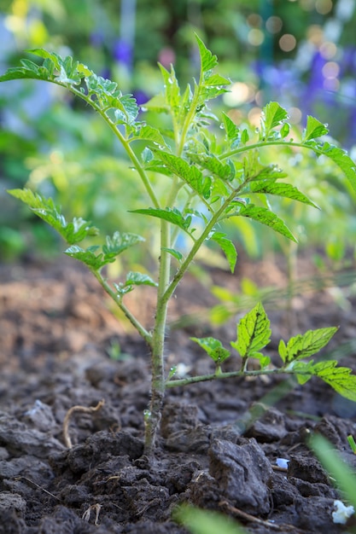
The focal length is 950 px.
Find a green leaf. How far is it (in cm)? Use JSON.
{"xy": [55, 217], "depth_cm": 54.7}
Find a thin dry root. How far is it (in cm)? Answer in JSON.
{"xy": [69, 415], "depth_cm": 64.6}
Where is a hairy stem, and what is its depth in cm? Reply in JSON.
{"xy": [123, 307], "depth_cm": 54.3}
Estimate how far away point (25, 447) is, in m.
0.604
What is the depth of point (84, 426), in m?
0.656
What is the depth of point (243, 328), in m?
0.532
